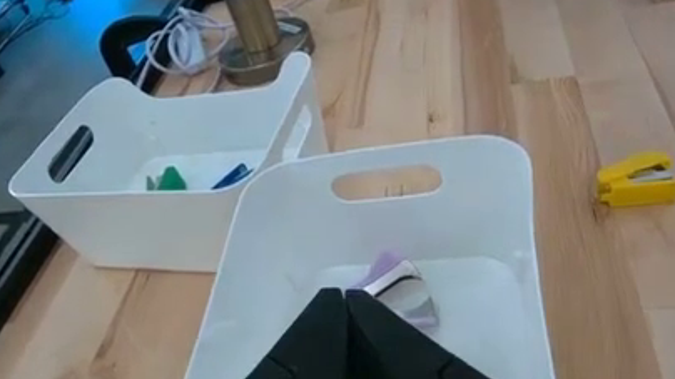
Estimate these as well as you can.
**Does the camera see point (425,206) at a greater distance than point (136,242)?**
nope

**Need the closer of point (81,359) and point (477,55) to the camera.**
point (81,359)

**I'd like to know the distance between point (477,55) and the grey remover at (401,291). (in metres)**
0.247

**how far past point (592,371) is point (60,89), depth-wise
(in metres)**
2.567

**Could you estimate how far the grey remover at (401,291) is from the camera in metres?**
0.295

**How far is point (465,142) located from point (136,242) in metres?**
0.215

